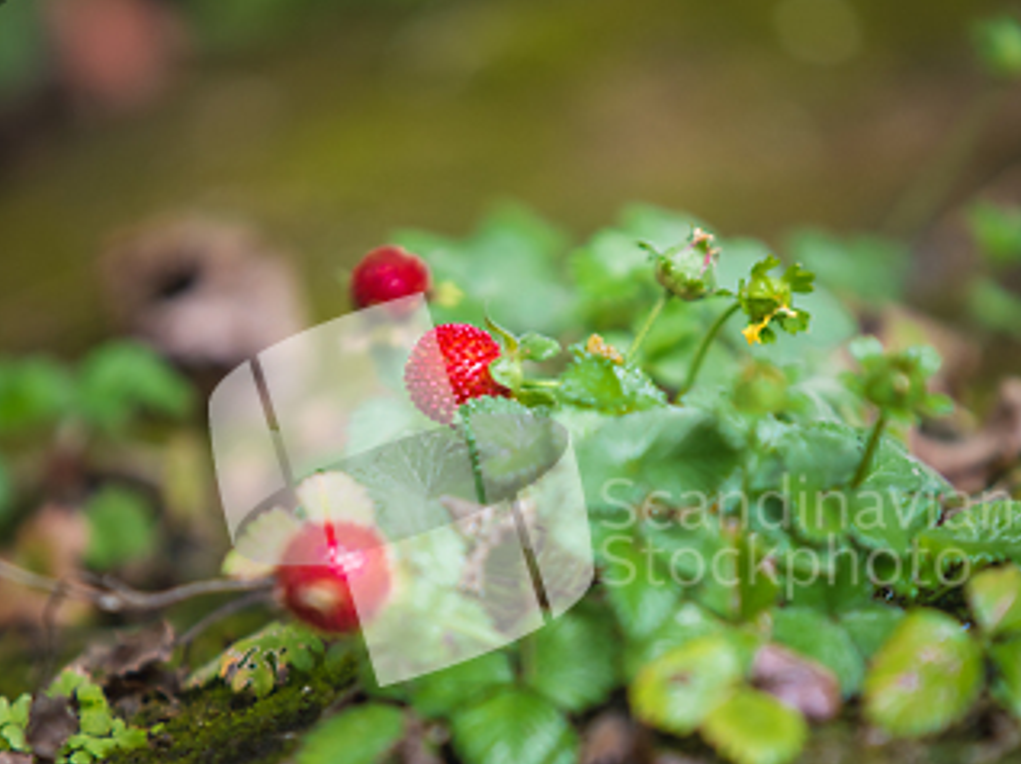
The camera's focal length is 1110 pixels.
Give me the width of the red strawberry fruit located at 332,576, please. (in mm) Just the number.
11
